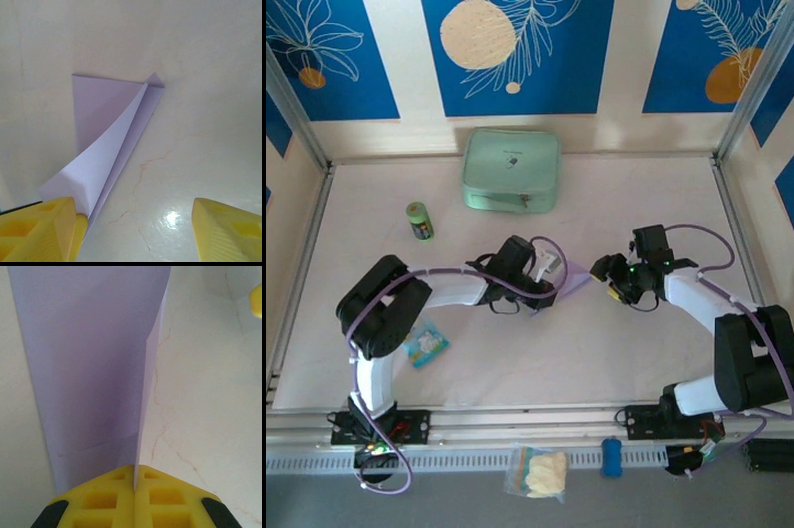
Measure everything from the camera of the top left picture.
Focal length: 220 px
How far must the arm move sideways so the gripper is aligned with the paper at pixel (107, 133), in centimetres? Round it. Left: 2 cm
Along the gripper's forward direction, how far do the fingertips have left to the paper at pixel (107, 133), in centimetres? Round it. Approx. 7 cm
